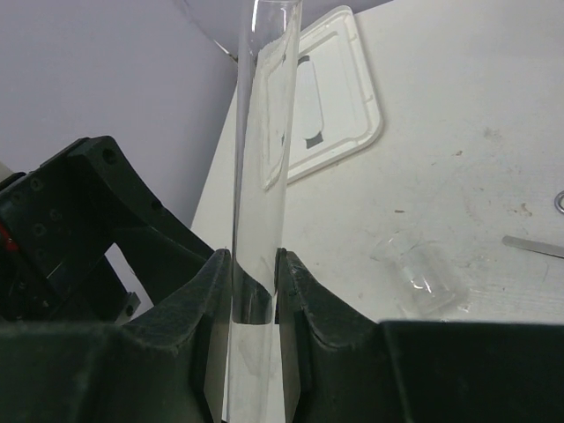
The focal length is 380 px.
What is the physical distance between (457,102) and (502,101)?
0.161ft

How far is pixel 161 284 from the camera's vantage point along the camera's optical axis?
18.8 centimetres

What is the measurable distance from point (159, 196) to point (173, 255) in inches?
22.40

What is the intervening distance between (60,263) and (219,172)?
0.574 meters

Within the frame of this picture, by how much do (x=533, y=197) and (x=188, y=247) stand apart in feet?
1.176

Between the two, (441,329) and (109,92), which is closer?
(441,329)

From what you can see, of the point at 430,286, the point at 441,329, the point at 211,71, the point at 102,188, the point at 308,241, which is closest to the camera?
the point at 441,329

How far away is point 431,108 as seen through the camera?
1.613 feet

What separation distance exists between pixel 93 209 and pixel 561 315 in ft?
1.234

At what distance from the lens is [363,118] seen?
54.6 centimetres

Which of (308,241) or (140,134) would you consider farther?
(140,134)

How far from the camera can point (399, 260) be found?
17.33 inches

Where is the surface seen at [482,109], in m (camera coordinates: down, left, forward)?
(-0.117, -0.230, 0.450)

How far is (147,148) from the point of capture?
0.690 metres

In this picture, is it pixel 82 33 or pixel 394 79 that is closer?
pixel 394 79

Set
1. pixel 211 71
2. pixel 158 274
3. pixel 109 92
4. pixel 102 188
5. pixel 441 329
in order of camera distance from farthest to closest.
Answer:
pixel 211 71
pixel 109 92
pixel 158 274
pixel 102 188
pixel 441 329

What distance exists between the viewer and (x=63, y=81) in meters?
0.575

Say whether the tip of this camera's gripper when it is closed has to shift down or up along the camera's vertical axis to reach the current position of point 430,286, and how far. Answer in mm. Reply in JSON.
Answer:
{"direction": "down", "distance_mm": 61}

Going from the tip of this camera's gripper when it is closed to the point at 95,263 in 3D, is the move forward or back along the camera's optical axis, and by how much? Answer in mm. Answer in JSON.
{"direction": "forward", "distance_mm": 19}

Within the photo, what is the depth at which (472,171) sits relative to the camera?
1.412 ft

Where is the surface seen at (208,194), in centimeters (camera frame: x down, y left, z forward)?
(-3.2, 13.9, 71.3)

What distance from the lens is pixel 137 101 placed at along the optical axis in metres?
0.672

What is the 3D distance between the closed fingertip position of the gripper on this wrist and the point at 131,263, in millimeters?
74

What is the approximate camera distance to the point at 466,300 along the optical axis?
1.263 feet

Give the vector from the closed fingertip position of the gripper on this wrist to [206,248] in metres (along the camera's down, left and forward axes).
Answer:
(0.000, 0.025, 0.032)

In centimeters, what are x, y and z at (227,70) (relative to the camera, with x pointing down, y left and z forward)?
(-31.1, 12.1, 84.0)

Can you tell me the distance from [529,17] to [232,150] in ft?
1.567
